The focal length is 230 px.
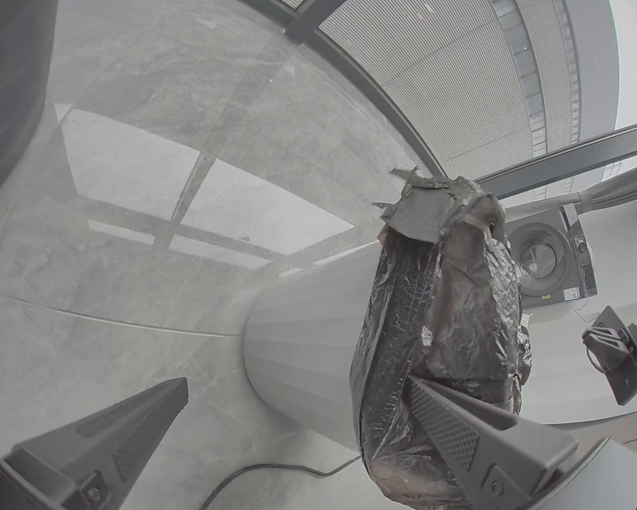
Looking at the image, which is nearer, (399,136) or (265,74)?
(265,74)

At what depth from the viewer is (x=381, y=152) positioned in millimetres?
705

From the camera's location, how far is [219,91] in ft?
0.992

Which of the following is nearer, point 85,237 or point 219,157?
point 85,237

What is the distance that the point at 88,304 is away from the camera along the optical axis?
137mm

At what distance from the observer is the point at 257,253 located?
0.286 metres

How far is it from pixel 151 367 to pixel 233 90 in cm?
42.3

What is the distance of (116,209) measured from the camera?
0.173 metres

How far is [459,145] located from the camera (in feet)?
3.596

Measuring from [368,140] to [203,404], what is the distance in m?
0.745

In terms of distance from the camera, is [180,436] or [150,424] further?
[180,436]

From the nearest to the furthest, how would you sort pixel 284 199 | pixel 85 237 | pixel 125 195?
1. pixel 85 237
2. pixel 125 195
3. pixel 284 199

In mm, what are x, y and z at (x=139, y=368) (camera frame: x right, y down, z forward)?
(-163, 104, 154)

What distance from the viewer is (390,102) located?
86.6 centimetres

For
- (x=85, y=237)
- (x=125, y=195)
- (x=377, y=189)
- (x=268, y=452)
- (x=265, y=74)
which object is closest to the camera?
(x=85, y=237)

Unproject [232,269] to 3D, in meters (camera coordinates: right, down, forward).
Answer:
(-0.101, 0.017, 0.256)

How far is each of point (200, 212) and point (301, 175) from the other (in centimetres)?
20.3

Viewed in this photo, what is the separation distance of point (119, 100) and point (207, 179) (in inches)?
6.43

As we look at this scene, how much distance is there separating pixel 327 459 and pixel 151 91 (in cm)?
59.2

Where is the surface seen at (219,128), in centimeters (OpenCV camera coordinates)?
(-14.0, -18.7, 28.6)

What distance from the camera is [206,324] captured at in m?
0.216

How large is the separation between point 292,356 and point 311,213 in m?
0.257

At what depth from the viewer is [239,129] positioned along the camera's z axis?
312 millimetres
